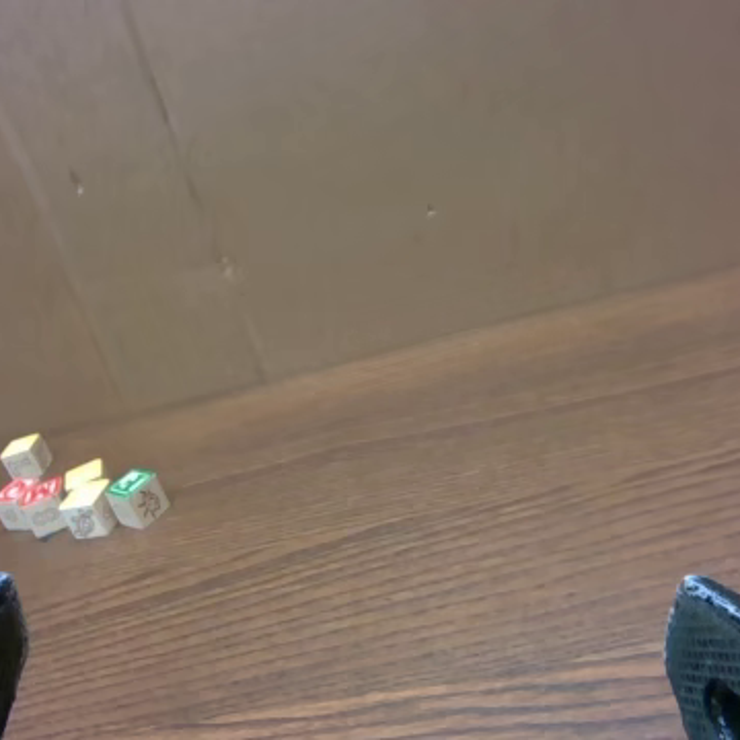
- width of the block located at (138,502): 3.8 centimetres
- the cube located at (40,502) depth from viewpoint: 50.6 centimetres
